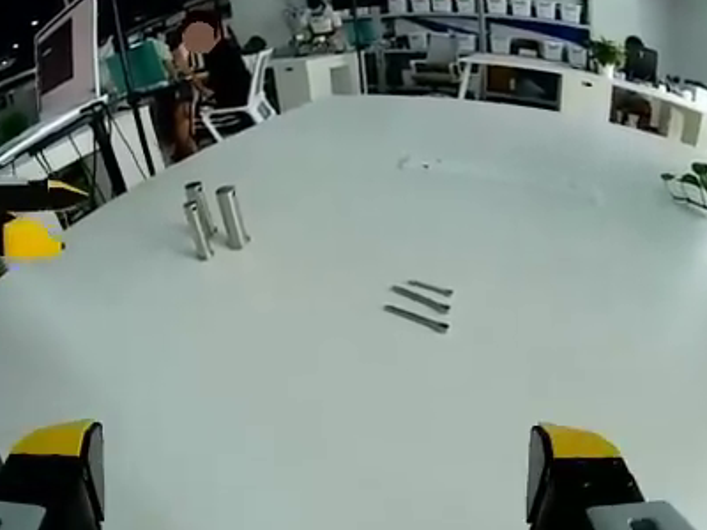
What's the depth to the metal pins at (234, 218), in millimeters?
Somewhere near 363 mm.
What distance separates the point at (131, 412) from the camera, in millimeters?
I'd say 211 mm.
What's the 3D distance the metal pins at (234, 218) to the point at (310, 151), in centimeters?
That's roughly 31.6 cm.
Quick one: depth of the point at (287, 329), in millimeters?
About 277 mm.
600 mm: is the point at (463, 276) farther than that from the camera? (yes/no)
no
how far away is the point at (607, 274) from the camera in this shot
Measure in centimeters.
I'd say 30.1 cm.
